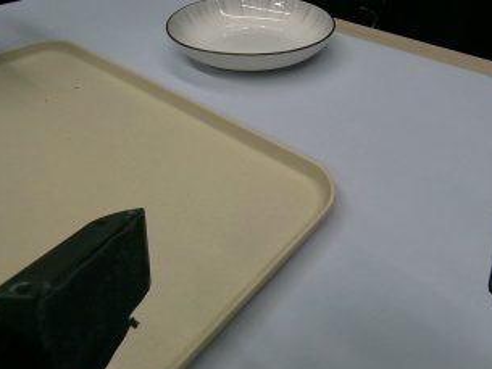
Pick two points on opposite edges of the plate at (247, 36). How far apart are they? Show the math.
True span ≈ 16.8 cm
Opposite edges: (170, 35), (329, 35)
Apparent span = 329 - 170 = 159 px
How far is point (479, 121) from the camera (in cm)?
30.6
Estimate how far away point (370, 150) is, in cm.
27.6
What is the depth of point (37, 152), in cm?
26.4
